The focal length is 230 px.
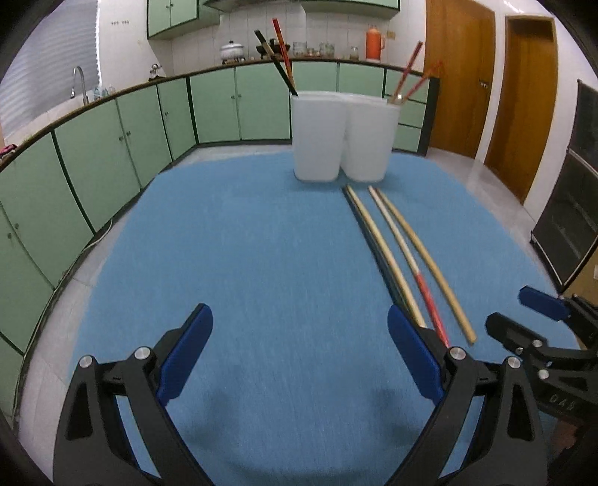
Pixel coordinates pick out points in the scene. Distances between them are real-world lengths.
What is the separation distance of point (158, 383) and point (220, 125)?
216.8 centimetres

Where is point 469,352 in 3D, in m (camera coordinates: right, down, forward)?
(0.135, 0.086, 0.131)

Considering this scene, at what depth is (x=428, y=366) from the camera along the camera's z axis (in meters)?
0.065

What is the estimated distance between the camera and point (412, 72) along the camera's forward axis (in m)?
1.230

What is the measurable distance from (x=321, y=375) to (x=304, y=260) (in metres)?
0.104

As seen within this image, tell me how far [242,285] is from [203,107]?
2.107m

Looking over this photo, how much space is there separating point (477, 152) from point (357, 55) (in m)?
1.854

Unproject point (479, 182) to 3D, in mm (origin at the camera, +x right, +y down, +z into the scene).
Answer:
(1595, -560, 1532)

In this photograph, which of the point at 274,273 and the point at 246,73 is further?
the point at 246,73

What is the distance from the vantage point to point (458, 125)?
1.841m

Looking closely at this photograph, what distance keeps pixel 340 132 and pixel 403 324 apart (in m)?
0.253

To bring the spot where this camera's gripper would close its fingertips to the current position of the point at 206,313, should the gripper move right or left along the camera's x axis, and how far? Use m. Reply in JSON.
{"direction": "left", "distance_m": 0.045}

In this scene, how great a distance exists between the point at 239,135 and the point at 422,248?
6.627 ft

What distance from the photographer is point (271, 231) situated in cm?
23.9

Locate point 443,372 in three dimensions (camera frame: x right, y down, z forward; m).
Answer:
(0.049, 0.044, 0.059)

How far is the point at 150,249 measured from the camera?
0.719ft

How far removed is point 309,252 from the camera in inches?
8.49

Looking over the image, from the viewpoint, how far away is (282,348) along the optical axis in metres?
0.148

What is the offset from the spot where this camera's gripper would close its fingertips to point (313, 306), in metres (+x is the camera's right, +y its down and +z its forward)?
(0.010, 0.013, 0.042)

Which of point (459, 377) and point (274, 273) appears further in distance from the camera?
point (274, 273)

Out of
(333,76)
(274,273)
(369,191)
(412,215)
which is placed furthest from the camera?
(333,76)

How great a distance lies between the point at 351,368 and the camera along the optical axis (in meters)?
0.136

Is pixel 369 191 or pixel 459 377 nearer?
pixel 459 377

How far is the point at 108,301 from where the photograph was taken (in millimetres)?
166

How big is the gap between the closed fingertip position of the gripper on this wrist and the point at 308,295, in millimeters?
51

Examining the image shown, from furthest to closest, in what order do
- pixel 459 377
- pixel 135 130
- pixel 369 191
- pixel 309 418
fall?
pixel 135 130
pixel 369 191
pixel 309 418
pixel 459 377

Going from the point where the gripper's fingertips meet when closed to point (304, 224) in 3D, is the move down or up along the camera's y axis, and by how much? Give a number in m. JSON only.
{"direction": "up", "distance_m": 0.056}
